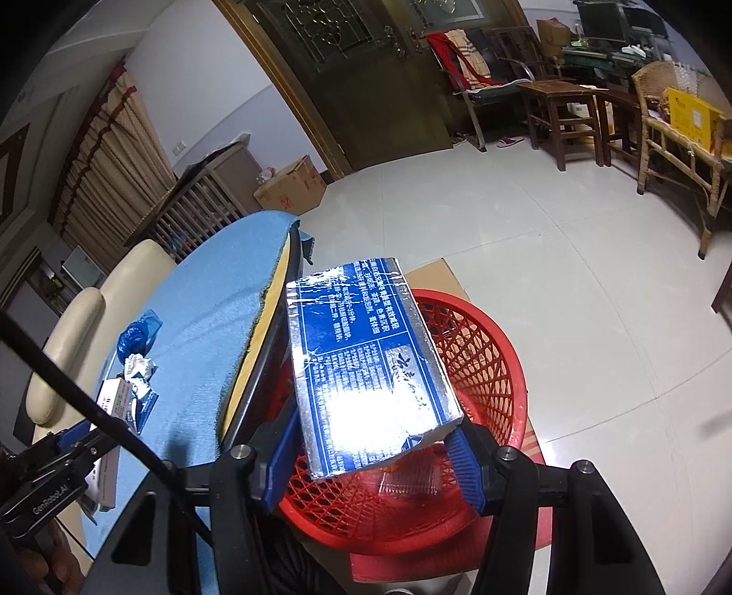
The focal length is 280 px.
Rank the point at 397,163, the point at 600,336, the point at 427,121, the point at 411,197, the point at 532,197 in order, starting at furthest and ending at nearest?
the point at 397,163 > the point at 427,121 > the point at 411,197 > the point at 532,197 > the point at 600,336

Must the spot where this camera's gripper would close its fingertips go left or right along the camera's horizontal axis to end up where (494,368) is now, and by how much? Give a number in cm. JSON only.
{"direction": "right", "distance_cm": 10.7}

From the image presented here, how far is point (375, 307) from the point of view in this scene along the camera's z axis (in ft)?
0.39

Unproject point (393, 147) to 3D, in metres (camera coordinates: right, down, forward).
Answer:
(0.198, -1.474, 2.047)

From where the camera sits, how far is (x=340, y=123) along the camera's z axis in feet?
6.48

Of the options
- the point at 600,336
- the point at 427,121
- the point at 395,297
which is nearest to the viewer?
the point at 395,297

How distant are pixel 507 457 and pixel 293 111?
265.5 centimetres

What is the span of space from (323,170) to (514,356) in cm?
261.5

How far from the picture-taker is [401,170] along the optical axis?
1934 millimetres

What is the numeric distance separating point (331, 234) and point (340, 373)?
1.75 m

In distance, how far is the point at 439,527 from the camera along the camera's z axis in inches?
5.63

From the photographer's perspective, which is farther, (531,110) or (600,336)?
(531,110)

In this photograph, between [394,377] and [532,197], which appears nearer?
[394,377]

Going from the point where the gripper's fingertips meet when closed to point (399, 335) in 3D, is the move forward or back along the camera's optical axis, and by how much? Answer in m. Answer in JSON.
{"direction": "back", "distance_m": 0.019}

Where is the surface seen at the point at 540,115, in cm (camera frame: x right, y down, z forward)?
(108.1, -131.2, 116.8)

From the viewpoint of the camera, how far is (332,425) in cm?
8.9

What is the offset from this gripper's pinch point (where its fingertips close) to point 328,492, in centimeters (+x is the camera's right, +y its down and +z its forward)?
(-4.3, 13.4, 11.5)

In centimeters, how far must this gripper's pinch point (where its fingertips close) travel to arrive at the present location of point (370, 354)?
3.4

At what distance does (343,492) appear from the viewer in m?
0.26

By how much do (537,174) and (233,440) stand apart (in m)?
1.74

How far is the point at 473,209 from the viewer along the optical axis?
4.144ft

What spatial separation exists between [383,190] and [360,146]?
0.72 m

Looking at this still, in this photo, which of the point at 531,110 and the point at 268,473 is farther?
the point at 531,110

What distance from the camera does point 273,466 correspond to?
71mm

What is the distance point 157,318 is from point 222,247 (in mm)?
213

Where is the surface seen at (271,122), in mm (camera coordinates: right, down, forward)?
(-865, -1755, 1914)

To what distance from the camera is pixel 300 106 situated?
1.82 m
